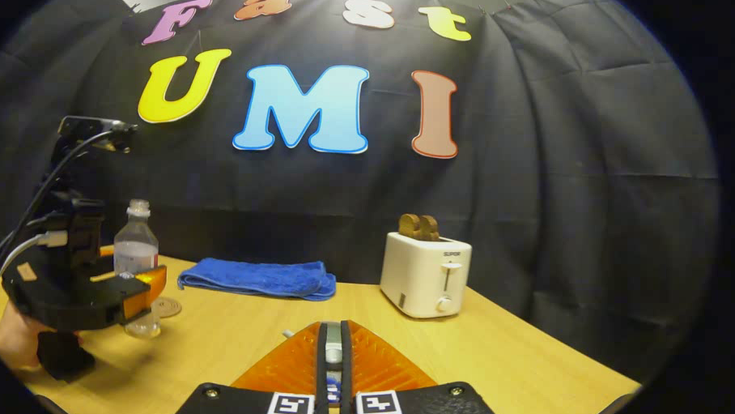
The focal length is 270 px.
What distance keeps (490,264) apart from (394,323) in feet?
1.36

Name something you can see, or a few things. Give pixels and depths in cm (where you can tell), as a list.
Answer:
- bottle (136, 250)
- coaster (166, 308): 31.6 cm
- toaster (425, 275): 44.9 cm
- small teapot lid (334, 352)

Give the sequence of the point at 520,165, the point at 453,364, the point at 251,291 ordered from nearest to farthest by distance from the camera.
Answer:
the point at 453,364 < the point at 251,291 < the point at 520,165

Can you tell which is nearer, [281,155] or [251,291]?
[251,291]

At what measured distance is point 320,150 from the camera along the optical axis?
648 millimetres

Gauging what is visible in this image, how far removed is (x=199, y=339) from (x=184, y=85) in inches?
31.09

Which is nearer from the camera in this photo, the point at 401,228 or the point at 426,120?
the point at 401,228

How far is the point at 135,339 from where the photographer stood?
0.665 feet

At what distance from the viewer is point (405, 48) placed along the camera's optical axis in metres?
0.70

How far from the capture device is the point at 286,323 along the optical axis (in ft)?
1.27

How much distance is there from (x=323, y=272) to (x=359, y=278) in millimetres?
109

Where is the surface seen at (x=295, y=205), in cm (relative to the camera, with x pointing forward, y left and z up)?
(63.9, 18.3, 0.5)

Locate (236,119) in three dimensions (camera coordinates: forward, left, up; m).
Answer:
(0.608, 0.349, 0.277)

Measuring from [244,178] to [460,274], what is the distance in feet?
1.87

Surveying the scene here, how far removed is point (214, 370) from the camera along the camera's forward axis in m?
0.21

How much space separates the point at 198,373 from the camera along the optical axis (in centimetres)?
19.5

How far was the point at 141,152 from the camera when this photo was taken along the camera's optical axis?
0.55 metres

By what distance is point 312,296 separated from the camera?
52.3cm
